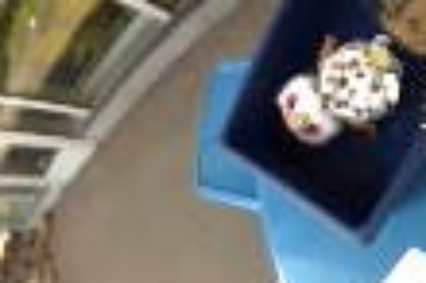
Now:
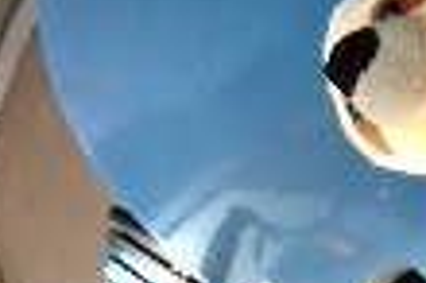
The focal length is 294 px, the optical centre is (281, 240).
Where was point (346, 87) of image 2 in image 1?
moved
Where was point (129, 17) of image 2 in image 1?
[359, 256]
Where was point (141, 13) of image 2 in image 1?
[369, 259]
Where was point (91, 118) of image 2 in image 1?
out of view
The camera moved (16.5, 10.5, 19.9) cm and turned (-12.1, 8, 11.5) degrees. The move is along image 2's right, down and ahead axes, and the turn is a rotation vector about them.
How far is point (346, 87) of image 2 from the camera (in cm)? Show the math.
In image 1: it moved, so can't triangulate
Depth by eye ~ 9.0 cm
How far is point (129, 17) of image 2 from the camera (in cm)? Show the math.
In image 1: (359, 256)
Lens distortion: too large to triangulate
Depth by eye ~ 18.3 cm
